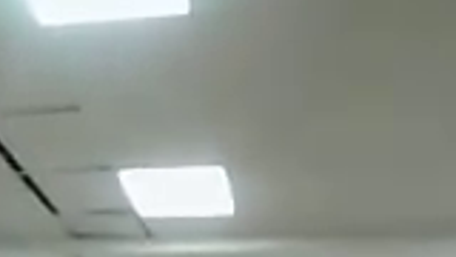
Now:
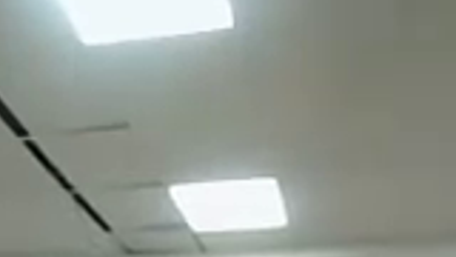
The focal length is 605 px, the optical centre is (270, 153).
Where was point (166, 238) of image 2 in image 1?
[113, 223]
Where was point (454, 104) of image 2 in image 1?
[407, 101]
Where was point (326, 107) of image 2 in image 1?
[279, 98]
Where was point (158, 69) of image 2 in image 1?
[113, 54]
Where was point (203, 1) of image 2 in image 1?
out of view
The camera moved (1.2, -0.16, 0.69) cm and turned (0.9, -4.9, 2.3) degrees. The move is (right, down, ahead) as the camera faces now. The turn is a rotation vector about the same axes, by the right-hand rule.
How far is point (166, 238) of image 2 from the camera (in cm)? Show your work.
Same point in image 1: (113, 223)
Lens distortion: too large to triangulate
Depth by eye ≈ 395.8 cm
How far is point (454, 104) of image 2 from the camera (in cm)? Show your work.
Same point in image 1: (407, 101)
Lens distortion: too large to triangulate
Depth by eye ≈ 268.9 cm
